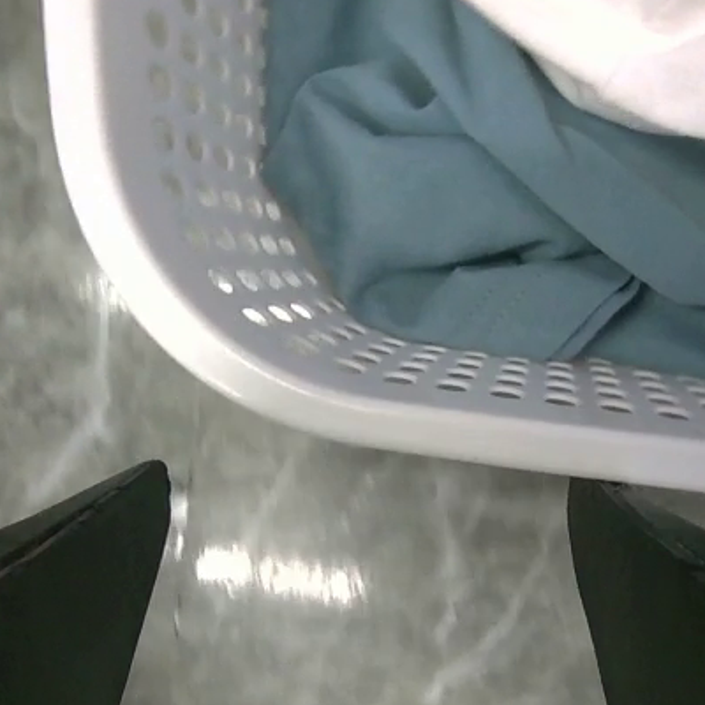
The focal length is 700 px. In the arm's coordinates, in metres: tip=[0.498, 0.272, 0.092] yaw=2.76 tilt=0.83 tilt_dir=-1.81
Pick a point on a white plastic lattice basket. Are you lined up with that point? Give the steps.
White plastic lattice basket: pixel (154, 53)
Spot straight below the gripper: (410, 439)
Offset right in the image ≈ -0.045 m
Offset up in the image ≈ 0.091 m
Image right, in the arm's axes = (cos(yaw), sin(yaw)) = (cos(2.76), sin(2.76)) = (-0.928, 0.372)
Image up, in the arm's axes = (-sin(yaw), cos(yaw)) = (-0.372, -0.928)
Move = offset right × image right + offset up × image up = -0.045 × (-0.928, 0.372) + 0.091 × (-0.372, -0.928) = (0.008, -0.101) m
Goal = tip + move = (0.498, 0.272) + (0.008, -0.101) = (0.506, 0.171) m
Distance to move = √(0.008² + (-0.101)²) = 0.101 m
Lined up (within 0.02 m)? 0.101 ≥ 0.02, so no
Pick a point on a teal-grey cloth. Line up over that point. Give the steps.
Teal-grey cloth: pixel (478, 215)
Spot straight below the gripper: (410, 439)
Offset right in the image ≈ 0.022 m
Offset up in the image ≈ 0.061 m
Image right, in the arm's axes = (cos(yaw), sin(yaw)) = (cos(2.76), sin(2.76)) = (-0.928, 0.372)
Image up, in the arm's axes = (-sin(yaw), cos(yaw)) = (-0.372, -0.928)
Move = offset right × image right + offset up × image up = 0.022 × (-0.928, 0.372) + 0.061 × (-0.372, -0.928) = (-0.043, -0.048) m
Goal = tip + move = (0.498, 0.272) + (-0.043, -0.048) = (0.455, 0.224) m
Distance to move = √((-0.043)² + (-0.048)²) = 0.064 m
Lined up already (within 0.02 m)? 0.064 ≥ 0.02, so no
